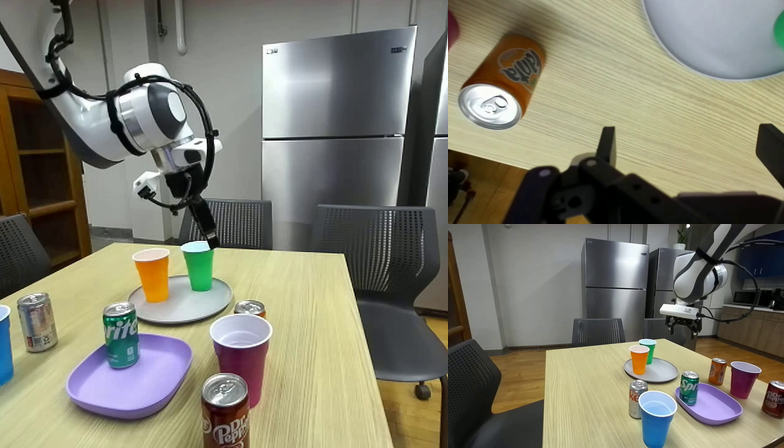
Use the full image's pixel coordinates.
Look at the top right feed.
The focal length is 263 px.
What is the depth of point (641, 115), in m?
0.389
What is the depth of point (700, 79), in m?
0.356
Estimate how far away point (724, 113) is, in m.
0.396
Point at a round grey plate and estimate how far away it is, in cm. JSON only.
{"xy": [720, 37], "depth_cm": 31.4}
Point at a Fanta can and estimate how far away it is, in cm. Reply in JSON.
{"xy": [520, 65], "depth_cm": 26.0}
